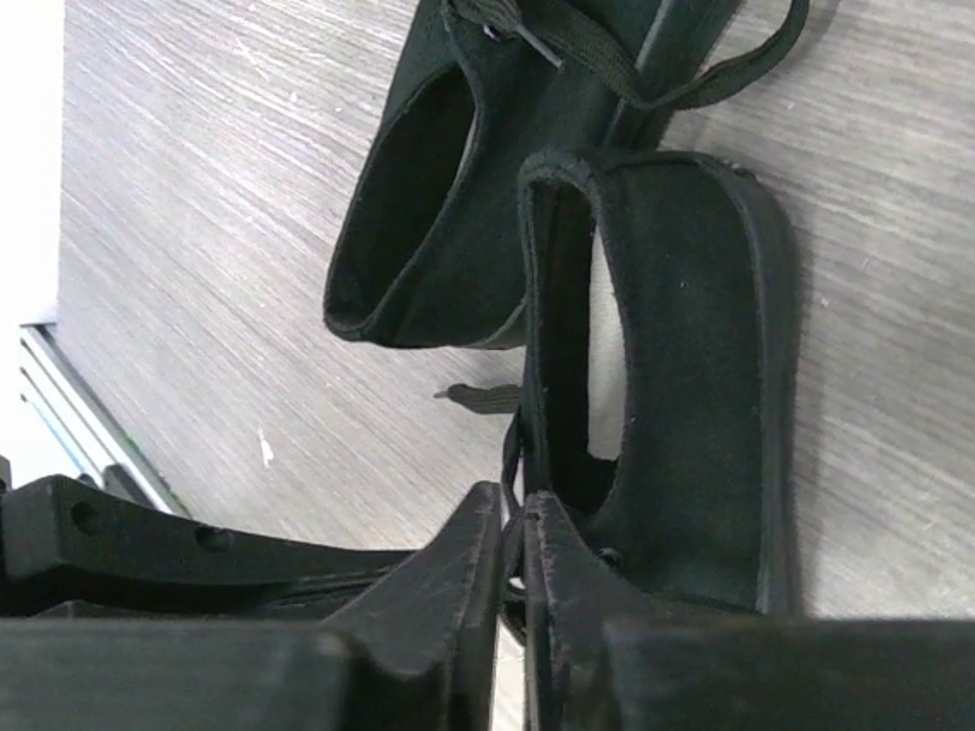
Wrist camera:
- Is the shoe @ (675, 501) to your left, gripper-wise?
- No
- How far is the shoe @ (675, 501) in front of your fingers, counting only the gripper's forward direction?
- 2.4 cm along the approach axis.
